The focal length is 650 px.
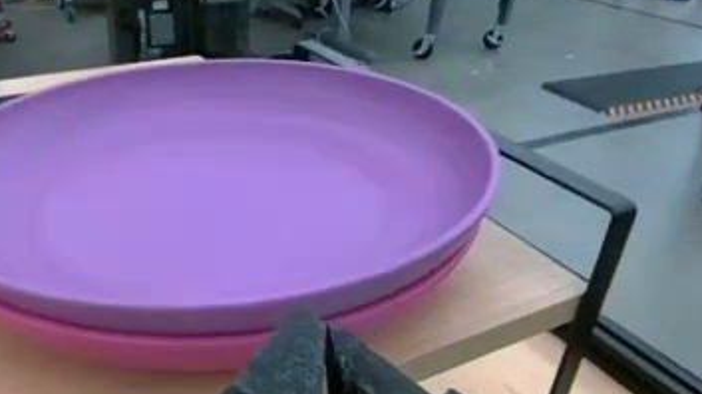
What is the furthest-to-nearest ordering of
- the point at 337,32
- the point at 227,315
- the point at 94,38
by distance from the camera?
1. the point at 337,32
2. the point at 94,38
3. the point at 227,315

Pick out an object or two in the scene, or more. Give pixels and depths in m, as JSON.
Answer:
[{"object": "purple plate", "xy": [201, 188], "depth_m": 0.237}, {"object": "magenta plate", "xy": [207, 345], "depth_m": 0.145}]

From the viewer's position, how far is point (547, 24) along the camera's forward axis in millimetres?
4218

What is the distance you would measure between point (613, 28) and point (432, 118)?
4434 mm

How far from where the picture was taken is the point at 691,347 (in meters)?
1.667

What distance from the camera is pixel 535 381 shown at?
0.379 m

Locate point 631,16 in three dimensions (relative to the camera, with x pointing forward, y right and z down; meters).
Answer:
(4.536, 1.788, -1.167)

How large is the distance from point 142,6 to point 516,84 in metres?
1.799

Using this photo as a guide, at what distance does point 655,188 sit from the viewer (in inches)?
95.34

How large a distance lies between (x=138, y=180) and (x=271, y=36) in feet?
11.422

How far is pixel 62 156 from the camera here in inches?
9.49

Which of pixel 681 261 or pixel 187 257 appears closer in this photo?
pixel 187 257

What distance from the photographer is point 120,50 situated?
280.1 cm

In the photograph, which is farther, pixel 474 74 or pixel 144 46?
pixel 474 74

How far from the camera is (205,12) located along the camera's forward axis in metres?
2.773

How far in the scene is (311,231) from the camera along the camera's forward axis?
0.216 m

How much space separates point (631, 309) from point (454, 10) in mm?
2639

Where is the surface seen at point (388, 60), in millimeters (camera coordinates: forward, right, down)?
(3426, 178, -705)
